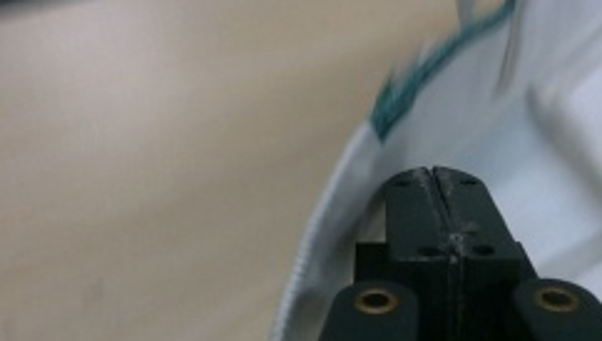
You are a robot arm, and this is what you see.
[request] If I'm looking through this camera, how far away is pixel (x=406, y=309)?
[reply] 6.9cm
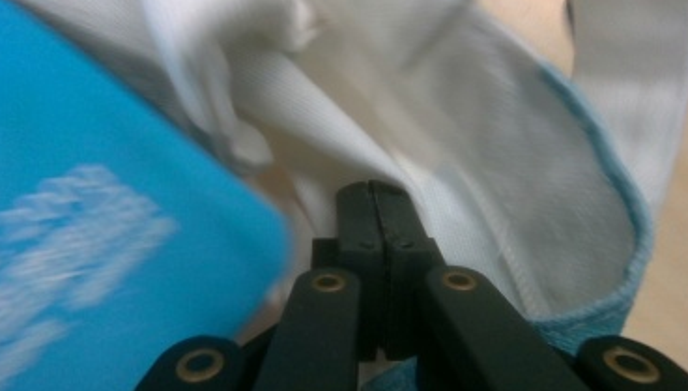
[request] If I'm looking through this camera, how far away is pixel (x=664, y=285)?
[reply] 15.2cm
